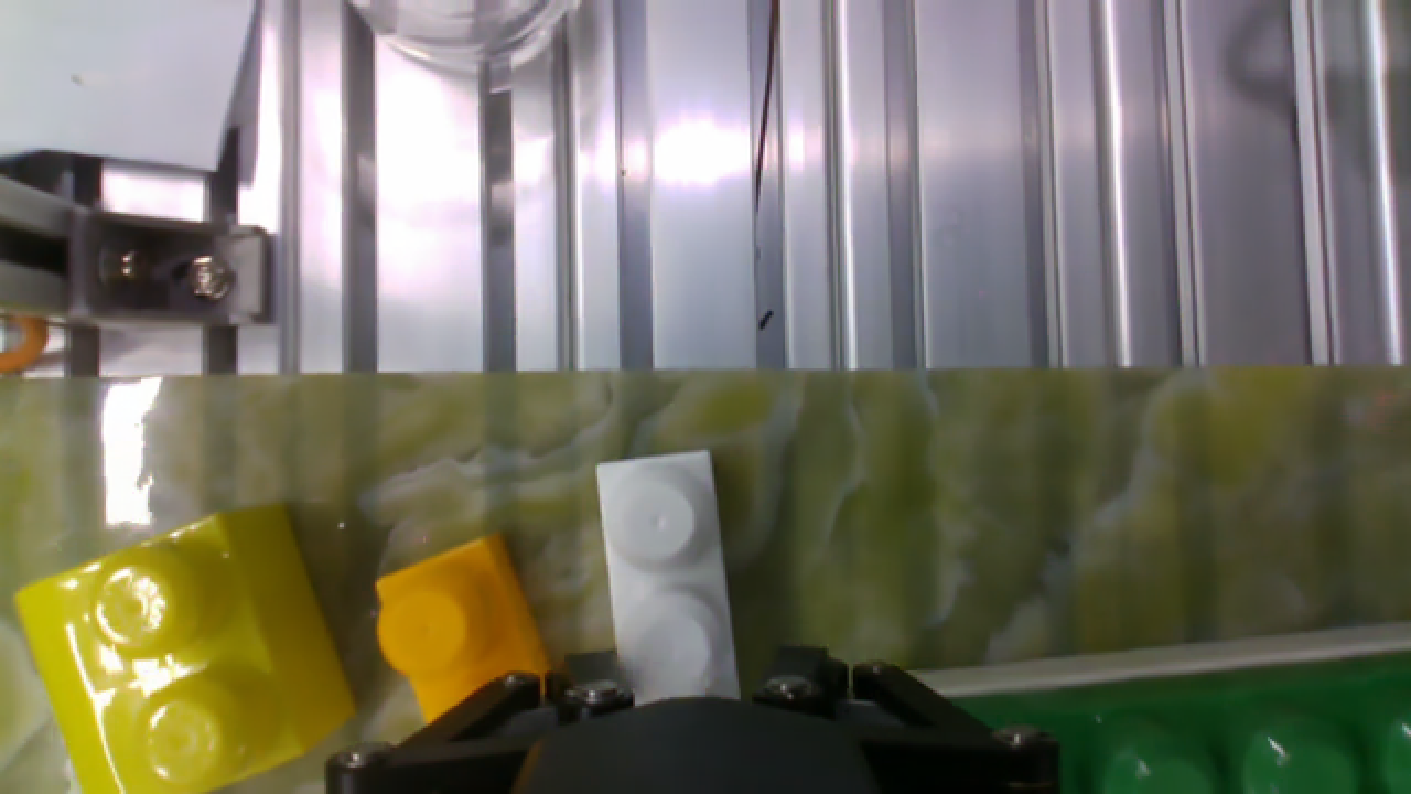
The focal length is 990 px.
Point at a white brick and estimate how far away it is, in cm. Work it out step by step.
Pixel: (669, 567)
Edges: (608, 587), (724, 573)
Size in the image = √((724 − 608)² + (587 − 573)²) = 117 px
Real size ≈ 3.0 cm
Distance = focal length × real size ÷ size in the image = 990 × 3.0 ÷ 117 = 25.4 cm
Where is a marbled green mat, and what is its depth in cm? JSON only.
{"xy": [1059, 519], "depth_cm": 28.5}
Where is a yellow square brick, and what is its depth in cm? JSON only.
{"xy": [179, 649], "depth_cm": 23.3}
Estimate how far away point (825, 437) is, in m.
0.286
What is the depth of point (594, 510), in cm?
28.4
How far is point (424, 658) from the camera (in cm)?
24.4
